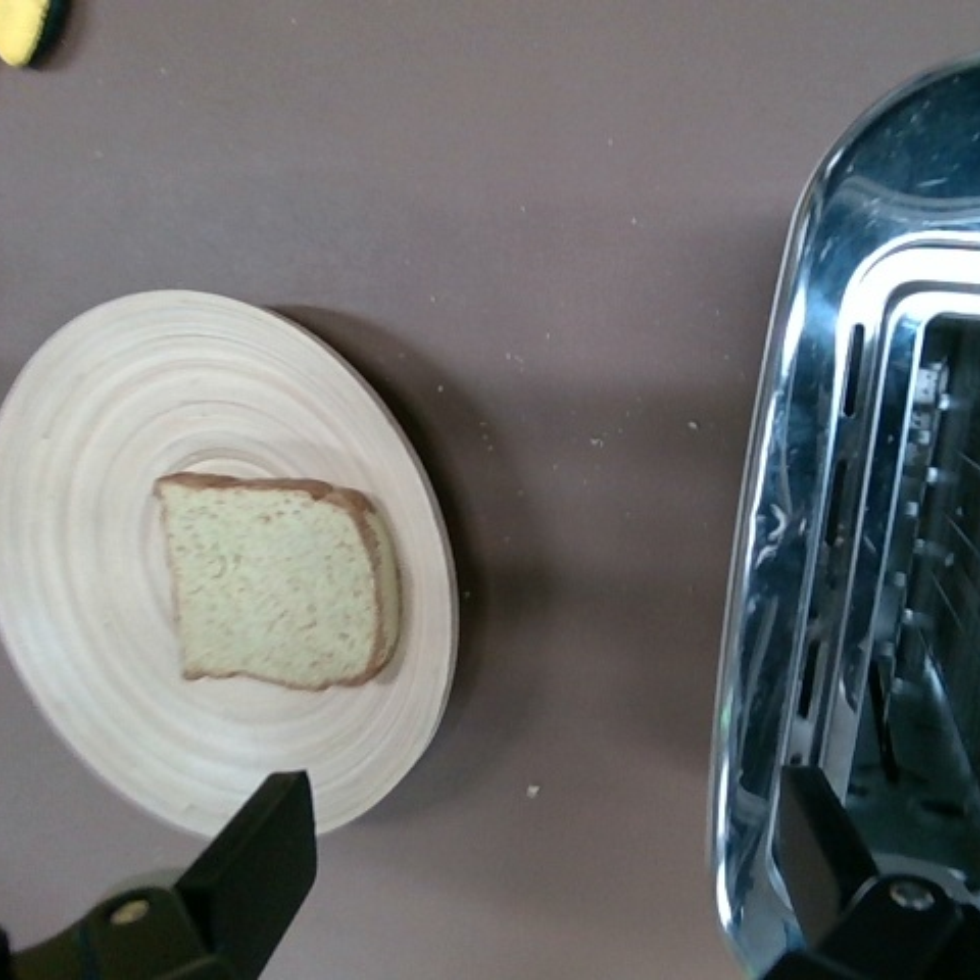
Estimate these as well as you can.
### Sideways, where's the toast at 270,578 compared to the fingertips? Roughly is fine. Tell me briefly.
For the toast at 270,578: 16 cm left.

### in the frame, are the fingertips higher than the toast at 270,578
No.

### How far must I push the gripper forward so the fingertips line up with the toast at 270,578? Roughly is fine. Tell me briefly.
25 cm along the approach axis.

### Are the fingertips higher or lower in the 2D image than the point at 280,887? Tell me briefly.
In the 2D image, the fingertips appear higher than the point at 280,887.

